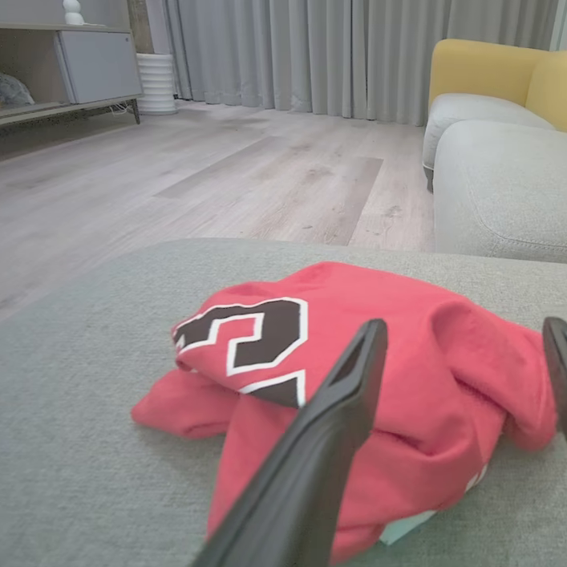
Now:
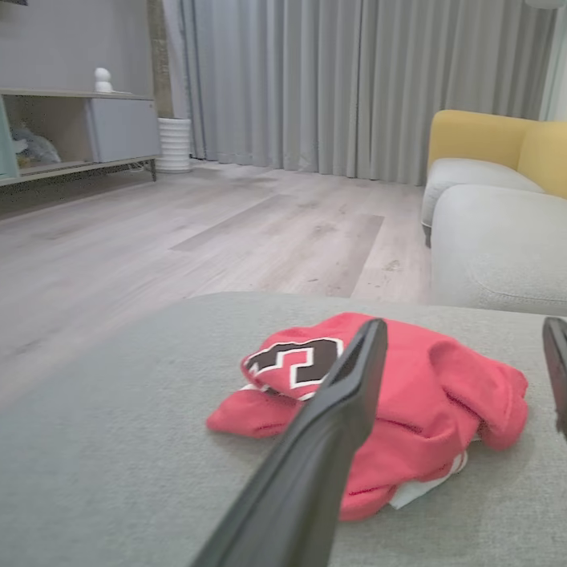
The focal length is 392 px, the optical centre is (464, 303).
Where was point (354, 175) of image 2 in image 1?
[350, 115]
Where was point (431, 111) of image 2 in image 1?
[431, 42]
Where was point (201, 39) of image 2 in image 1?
out of view
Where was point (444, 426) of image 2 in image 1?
[456, 436]
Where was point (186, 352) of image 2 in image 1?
[126, 314]
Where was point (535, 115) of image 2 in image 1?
[545, 45]
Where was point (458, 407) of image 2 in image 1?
[475, 399]
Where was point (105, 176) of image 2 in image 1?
[85, 120]
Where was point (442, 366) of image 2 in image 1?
[450, 339]
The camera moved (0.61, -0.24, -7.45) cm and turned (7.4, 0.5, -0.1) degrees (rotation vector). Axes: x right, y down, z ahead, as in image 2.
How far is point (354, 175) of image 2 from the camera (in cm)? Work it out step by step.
Same point in image 1: (350, 115)
Lens distortion: small
Without the rotation = (350, 115) rotated by (-7.4, -0.5, 0.1) degrees = (352, 173)
Disparity in x = 352 - 354 = -2 px, too small to triangulate
Depth ≈ 353.4 cm
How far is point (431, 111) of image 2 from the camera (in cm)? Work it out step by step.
Same point in image 1: (431, 42)
Lens distortion: small
Without the rotation = (431, 42) rotated by (-7.4, -0.5, 0.1) degrees = (430, 109)
Disparity in y = 109 - 111 = -2 px, too small to triangulate
Depth ≈ 338.6 cm
